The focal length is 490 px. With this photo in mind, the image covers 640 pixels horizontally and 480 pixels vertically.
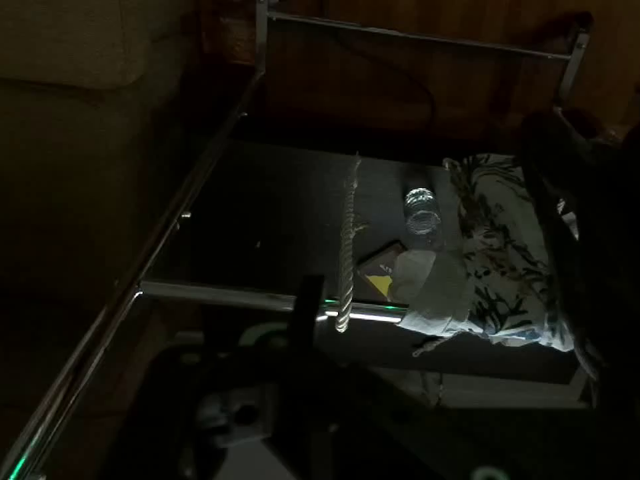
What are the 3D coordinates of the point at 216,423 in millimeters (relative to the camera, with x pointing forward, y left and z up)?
(110, 22, -40)

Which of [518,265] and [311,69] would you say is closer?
[518,265]

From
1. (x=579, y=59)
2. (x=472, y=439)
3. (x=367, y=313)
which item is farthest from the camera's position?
(x=579, y=59)

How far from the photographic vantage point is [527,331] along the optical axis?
1.881 ft

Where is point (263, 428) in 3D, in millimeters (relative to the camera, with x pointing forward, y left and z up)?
(117, 13, -45)

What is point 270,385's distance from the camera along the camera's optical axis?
0.108 m

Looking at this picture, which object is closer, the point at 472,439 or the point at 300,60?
the point at 472,439

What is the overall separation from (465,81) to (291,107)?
1.495 feet

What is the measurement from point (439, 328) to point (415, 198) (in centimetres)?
45.3

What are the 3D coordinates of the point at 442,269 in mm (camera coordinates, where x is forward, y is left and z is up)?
(612, -156, -38)

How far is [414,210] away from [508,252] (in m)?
0.310

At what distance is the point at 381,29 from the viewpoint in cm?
116.6

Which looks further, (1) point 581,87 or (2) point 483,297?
(1) point 581,87

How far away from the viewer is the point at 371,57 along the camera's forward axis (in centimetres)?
122.0

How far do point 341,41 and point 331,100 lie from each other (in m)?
0.149

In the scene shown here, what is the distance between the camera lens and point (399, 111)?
128.6cm

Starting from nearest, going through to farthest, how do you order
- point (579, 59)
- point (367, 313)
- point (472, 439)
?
point (472, 439) < point (367, 313) < point (579, 59)

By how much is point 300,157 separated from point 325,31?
45.2 centimetres

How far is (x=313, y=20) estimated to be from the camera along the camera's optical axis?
1174mm

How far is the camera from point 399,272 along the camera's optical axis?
24.61 inches

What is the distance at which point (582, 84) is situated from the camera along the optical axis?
1.185 meters

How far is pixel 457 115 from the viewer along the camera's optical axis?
4.177ft

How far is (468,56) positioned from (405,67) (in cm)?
15.7
